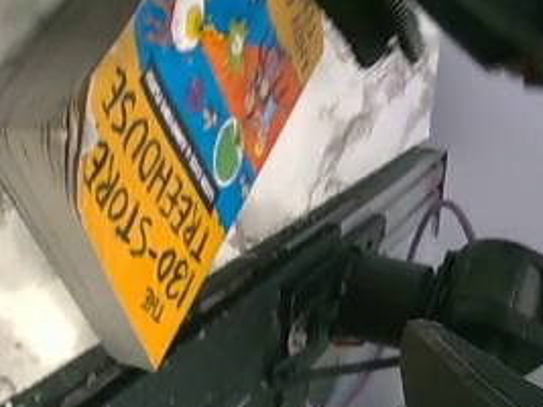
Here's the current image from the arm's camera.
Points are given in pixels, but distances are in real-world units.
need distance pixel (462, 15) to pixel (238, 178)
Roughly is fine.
about 13 centimeters
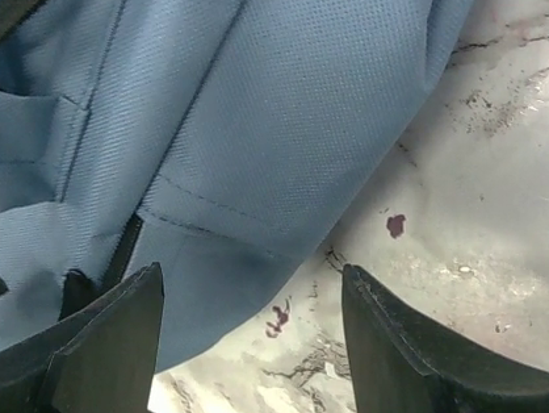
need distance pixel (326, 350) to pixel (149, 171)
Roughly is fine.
about 12 centimeters
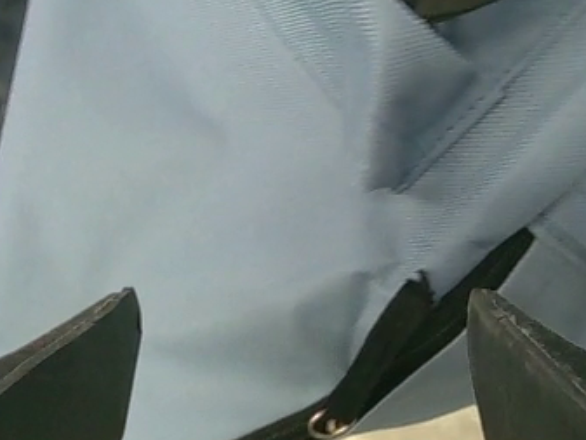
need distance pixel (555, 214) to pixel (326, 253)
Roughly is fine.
about 7 centimeters
